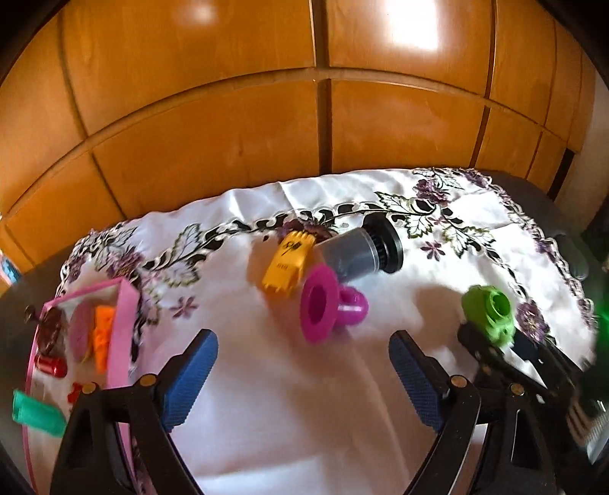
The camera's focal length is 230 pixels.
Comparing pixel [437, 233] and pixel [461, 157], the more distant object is pixel [461, 157].
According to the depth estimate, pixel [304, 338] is 17.3 centimeters from the camera.
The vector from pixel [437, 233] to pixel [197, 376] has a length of 27.6 centimeters.
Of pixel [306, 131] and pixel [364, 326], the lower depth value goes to pixel [364, 326].
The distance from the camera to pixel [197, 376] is 8.6 centimeters.
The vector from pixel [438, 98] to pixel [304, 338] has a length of 45.6 centimeters.
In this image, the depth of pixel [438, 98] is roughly 29.2 centimeters.
